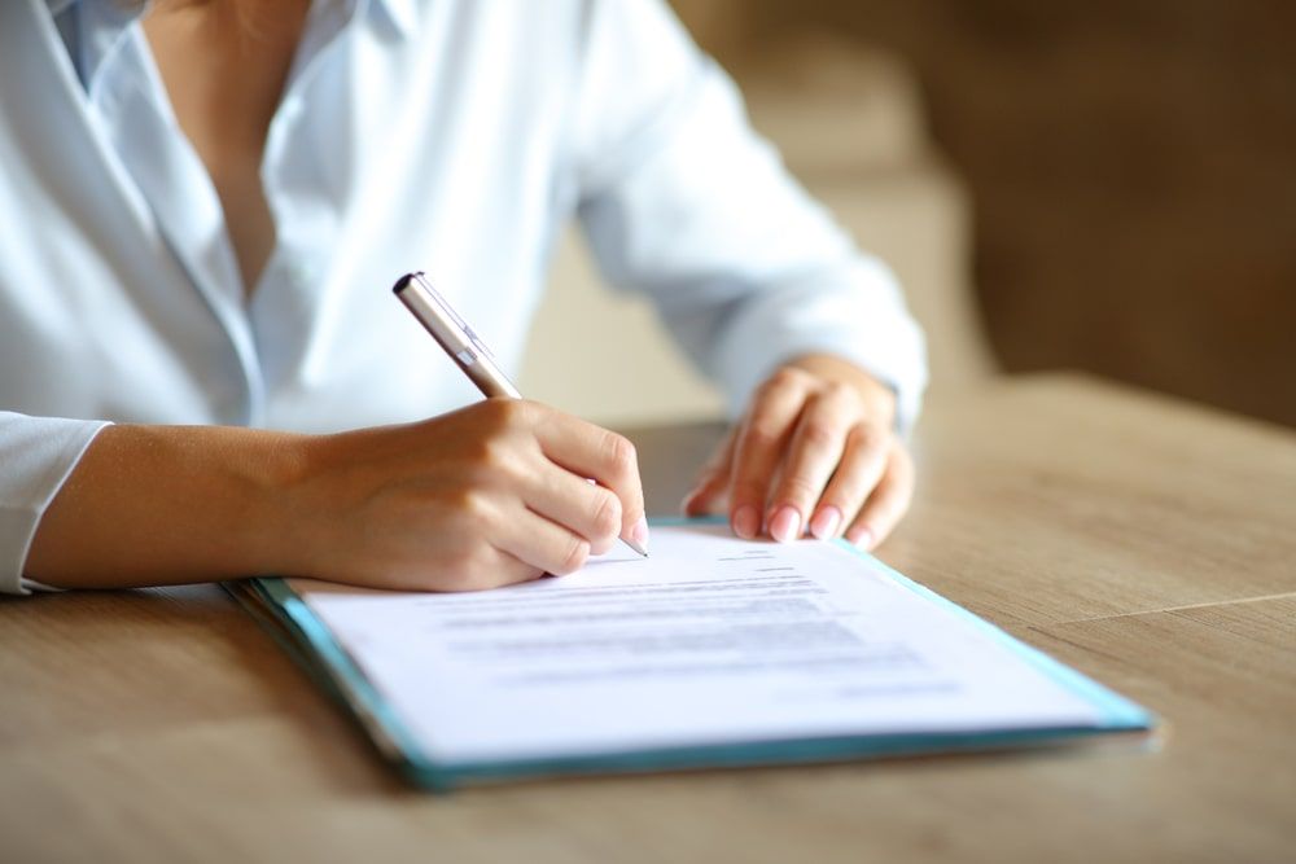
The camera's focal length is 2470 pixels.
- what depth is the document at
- 78.3 cm
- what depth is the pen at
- 88.2 cm
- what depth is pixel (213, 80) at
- 108.4 cm
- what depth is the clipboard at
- 71.9 cm
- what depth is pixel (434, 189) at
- 116.5 cm
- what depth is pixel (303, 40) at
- 109.0 cm
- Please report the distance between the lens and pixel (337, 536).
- 84.8 cm
